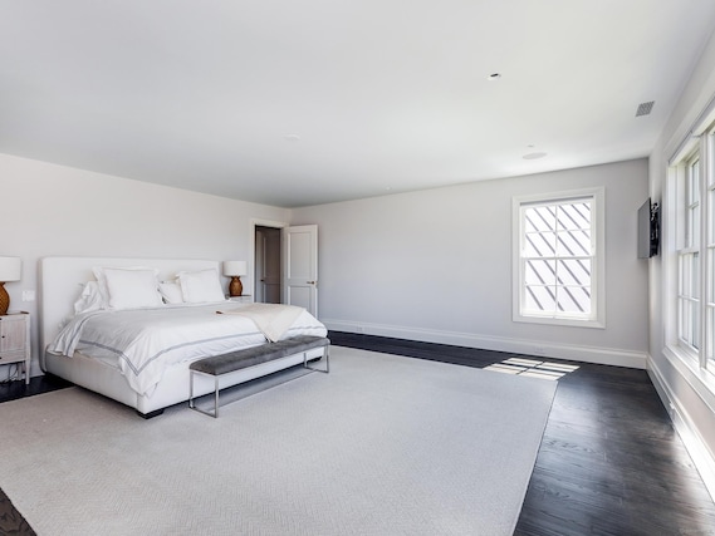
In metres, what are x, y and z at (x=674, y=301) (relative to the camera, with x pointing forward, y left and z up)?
(3.41, -2.79, -0.30)

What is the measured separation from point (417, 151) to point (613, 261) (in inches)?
111

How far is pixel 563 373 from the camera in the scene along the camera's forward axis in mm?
4295

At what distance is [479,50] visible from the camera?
2.20m

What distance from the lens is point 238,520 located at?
5.64 ft

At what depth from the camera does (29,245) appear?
401 cm

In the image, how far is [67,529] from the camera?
1.63 meters

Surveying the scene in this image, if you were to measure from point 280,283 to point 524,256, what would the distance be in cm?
496

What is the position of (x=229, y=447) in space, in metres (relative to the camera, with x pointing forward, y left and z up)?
(2.43, 0.86, -1.19)

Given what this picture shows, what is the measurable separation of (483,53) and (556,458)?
8.31ft

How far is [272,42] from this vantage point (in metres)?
2.06

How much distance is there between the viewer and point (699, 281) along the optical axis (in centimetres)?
252

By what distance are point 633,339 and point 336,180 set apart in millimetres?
4242

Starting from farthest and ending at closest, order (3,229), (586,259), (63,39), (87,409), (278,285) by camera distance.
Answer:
1. (278,285)
2. (586,259)
3. (3,229)
4. (87,409)
5. (63,39)

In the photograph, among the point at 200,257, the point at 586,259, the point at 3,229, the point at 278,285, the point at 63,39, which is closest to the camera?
the point at 63,39

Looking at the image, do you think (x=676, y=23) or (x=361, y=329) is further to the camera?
(x=361, y=329)

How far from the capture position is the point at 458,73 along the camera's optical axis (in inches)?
96.6

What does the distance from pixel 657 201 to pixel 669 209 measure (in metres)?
0.57

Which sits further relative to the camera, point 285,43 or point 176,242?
point 176,242

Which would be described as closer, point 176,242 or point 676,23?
point 676,23

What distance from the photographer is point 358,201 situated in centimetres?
675

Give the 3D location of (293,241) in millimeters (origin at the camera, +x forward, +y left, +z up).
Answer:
(7301, 1286, 525)

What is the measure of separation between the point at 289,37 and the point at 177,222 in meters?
4.27
